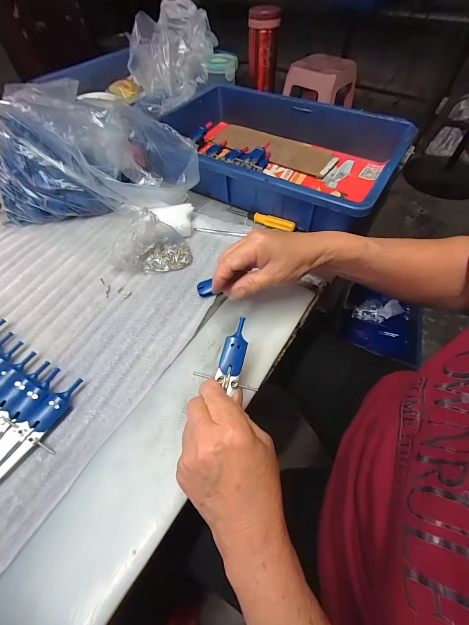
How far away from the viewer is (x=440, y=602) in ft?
0.477

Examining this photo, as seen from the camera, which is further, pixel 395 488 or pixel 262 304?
pixel 262 304

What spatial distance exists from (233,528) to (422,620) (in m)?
0.113

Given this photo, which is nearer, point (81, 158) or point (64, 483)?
point (64, 483)

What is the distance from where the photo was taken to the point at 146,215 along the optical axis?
0.360m

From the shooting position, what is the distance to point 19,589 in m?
0.197

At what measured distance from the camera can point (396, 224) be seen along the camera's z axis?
158.8 cm

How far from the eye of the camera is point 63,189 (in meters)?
0.411

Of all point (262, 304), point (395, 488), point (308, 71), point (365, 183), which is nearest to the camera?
point (395, 488)

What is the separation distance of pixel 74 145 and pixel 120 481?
1.331 ft

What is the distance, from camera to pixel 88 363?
307 millimetres

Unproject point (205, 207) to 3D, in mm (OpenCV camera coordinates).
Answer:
(-51, -187, 478)

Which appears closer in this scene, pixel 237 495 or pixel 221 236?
pixel 237 495

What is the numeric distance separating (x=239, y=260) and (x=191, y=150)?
0.849 feet

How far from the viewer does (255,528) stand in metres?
0.172

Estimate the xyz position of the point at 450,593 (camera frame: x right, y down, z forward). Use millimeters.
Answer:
(115, 150, 143)

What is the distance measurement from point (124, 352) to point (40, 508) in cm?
15.1

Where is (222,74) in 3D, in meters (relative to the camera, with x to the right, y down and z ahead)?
(-0.027, -0.532, 0.600)

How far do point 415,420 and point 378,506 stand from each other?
0.078 meters

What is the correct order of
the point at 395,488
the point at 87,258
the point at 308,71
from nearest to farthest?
the point at 395,488 < the point at 87,258 < the point at 308,71

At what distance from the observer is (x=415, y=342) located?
104.3 cm

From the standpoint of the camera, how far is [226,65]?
23.54 inches

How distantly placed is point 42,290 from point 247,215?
0.325m
